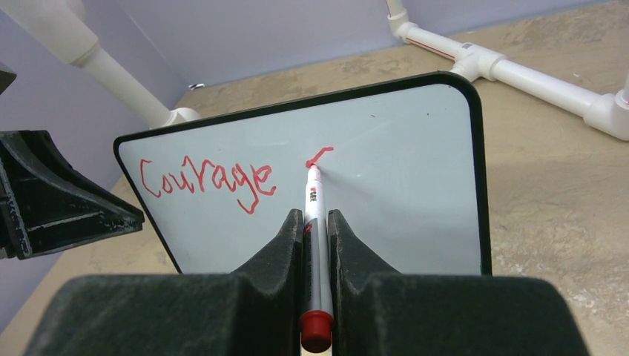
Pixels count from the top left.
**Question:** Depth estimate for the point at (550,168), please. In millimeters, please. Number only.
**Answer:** 322

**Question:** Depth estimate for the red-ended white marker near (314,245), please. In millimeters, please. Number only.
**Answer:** 117

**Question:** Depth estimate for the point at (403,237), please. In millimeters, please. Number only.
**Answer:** 208

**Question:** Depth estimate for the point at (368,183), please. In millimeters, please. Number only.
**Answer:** 199

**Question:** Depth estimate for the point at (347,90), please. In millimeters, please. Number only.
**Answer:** 178

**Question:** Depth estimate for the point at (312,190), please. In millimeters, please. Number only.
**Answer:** 169

